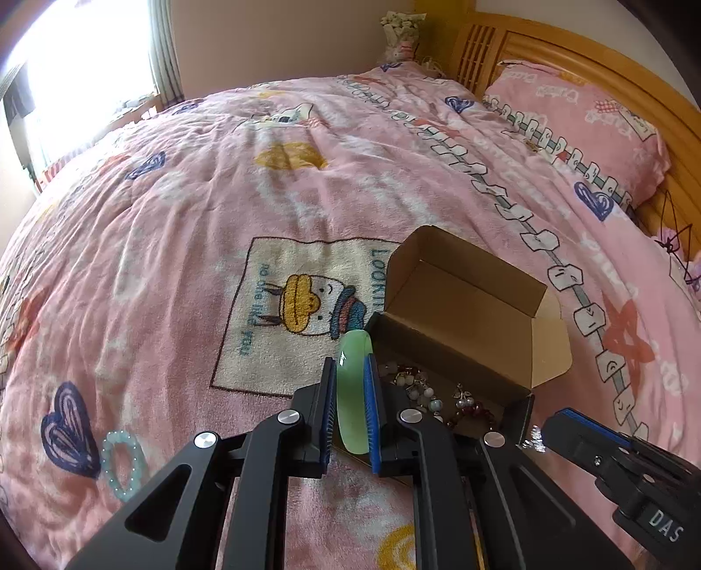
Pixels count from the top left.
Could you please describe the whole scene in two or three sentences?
A bed with a pink patterned cover, a matching pillow and a wooden headboard fills most of the view, with a bright window at the upper left. An open cardboard box holding beaded jewelry sits on the bed, and a light blue beaded loop lies on the cover at the lower left. In the foreground, a dark gripper has a pale green, rounded object between its fingers, and part of another dark arm marked "DAS" is visible at the right.
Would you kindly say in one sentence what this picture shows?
The picture shows a dark gripper with a light green object between its fingers, in front of an open cardboard box of beaded jewelry on a bed with a pink patterned cover.
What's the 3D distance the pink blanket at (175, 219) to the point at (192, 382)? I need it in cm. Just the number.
24.5
